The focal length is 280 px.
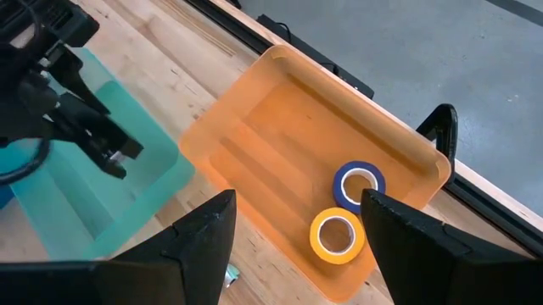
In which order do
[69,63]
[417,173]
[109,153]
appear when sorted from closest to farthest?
[69,63] → [109,153] → [417,173]

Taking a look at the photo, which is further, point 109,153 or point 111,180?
point 111,180

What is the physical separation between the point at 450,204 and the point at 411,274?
0.309m

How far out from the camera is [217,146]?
0.391m

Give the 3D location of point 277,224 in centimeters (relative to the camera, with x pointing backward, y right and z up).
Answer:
(-34.9, 0.1, -9.0)

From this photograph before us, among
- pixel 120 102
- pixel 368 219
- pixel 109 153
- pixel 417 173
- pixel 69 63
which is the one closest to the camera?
pixel 368 219

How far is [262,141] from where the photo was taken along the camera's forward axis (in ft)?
1.262

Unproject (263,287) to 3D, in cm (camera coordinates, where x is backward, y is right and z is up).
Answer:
(-32.9, -1.5, -16.2)

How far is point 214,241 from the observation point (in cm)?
7.8

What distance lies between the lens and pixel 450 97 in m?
1.251

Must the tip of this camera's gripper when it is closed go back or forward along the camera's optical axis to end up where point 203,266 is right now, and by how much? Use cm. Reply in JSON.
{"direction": "back", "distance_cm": 3.8}

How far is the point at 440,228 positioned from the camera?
0.237ft

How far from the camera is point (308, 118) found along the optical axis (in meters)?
0.384

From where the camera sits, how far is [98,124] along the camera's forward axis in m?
0.297

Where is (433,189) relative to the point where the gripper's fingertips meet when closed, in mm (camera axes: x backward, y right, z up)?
(-172, 151, -19)

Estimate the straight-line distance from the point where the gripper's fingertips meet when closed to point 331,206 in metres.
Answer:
0.249

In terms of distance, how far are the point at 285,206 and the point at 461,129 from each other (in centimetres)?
117.7

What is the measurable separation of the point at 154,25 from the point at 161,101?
0.507ft

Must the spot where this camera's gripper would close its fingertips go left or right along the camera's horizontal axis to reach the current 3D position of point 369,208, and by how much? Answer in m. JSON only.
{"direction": "right", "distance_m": 0.023}

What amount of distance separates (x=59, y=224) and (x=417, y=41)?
1.556 meters

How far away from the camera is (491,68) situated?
1.267 metres

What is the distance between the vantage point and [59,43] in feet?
0.800

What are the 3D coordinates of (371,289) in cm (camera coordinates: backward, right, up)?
(-31.3, 10.9, -15.6)

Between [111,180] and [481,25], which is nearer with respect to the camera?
[111,180]

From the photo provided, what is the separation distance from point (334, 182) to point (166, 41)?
1.203ft

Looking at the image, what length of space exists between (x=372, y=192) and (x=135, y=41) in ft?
1.681
